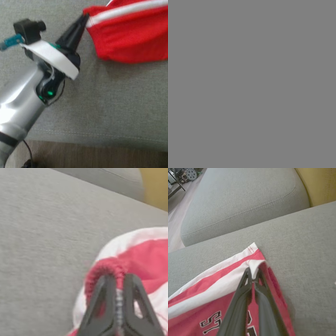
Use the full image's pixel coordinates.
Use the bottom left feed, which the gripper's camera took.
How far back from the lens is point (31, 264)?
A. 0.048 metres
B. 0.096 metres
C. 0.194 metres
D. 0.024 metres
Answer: C
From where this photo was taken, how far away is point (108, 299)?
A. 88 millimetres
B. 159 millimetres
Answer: A
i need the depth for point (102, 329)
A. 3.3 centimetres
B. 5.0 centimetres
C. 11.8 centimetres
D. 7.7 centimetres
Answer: D
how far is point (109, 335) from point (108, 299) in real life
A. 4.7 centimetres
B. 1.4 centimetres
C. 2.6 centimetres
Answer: B
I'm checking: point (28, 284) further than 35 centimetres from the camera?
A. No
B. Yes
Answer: A
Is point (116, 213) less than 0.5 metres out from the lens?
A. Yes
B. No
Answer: A
